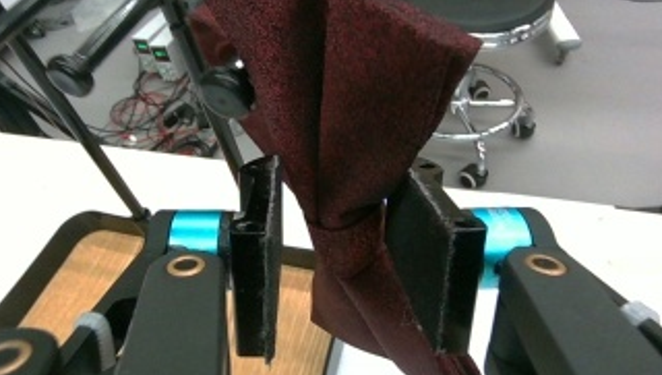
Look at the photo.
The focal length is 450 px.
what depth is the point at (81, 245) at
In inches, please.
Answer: around 11.7in
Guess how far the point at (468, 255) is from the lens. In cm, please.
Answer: around 7.2cm
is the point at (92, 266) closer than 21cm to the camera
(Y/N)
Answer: N
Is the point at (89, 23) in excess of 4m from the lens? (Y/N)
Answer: N
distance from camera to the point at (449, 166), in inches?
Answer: around 47.0in
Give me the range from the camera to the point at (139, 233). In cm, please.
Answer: around 29.1cm
